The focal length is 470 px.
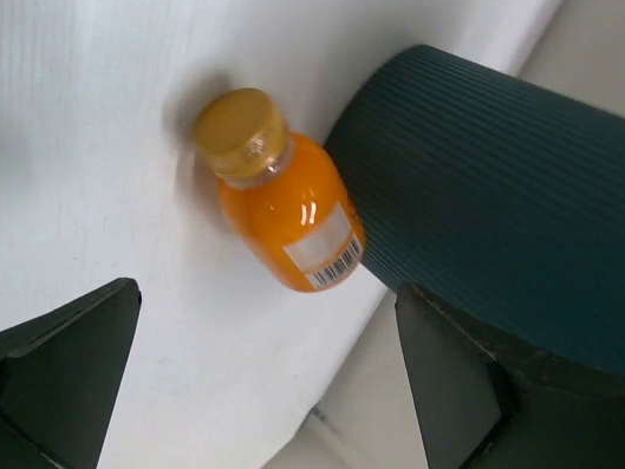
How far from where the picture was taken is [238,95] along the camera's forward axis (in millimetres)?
205

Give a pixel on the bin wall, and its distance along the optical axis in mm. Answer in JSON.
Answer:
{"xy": [527, 222], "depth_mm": 254}

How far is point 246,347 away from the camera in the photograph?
17.35 inches

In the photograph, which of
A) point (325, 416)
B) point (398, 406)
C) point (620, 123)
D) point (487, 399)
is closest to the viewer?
point (487, 399)

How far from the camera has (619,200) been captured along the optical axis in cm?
23.9

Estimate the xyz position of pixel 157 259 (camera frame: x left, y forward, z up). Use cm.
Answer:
(8.5, 24.8, -1.4)

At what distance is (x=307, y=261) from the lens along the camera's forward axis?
0.244 metres

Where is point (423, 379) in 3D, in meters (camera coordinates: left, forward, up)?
(-0.029, 0.122, -0.038)

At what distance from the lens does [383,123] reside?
299 mm

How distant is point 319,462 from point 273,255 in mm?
950

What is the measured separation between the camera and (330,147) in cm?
31.3

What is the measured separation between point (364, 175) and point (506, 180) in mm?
84

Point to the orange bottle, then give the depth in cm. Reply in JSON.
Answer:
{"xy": [284, 215], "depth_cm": 21.8}

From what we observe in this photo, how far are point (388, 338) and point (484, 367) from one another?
0.816 meters

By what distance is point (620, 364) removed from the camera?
0.226 metres

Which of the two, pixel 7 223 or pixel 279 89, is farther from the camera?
pixel 279 89

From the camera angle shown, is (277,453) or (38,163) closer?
(38,163)

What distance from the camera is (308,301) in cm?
50.3

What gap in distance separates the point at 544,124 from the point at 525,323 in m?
0.112
